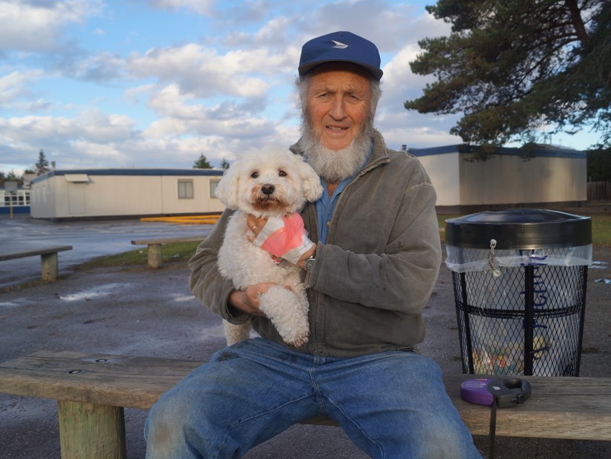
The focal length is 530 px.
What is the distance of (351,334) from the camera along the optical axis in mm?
2290

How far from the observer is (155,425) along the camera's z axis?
1934mm

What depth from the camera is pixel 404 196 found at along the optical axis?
2.45 m

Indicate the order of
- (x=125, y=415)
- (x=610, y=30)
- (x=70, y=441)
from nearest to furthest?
(x=70, y=441) < (x=125, y=415) < (x=610, y=30)

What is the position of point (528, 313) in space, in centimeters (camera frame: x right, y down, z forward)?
(124, 46, 294)

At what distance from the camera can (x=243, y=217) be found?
8.85ft

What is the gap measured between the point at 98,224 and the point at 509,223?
3107 centimetres

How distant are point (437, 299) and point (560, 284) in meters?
4.13

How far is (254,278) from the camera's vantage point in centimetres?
255

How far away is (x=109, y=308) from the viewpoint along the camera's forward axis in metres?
7.19

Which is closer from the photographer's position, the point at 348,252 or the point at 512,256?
the point at 348,252

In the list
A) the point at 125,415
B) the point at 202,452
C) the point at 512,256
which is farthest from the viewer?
the point at 125,415

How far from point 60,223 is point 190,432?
3580 cm

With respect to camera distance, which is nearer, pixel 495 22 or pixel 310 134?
pixel 310 134

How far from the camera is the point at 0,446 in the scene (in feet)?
10.6

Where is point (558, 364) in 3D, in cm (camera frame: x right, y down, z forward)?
(152, 81, 317)

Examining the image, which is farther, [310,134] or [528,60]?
[528,60]

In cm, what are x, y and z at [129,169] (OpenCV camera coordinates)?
(-1205, -409, 3669)

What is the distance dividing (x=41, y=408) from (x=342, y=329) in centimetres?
269

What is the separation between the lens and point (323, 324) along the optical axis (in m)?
2.32

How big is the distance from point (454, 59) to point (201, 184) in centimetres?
2376

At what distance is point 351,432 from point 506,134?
18.9m

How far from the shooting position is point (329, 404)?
2.18 m
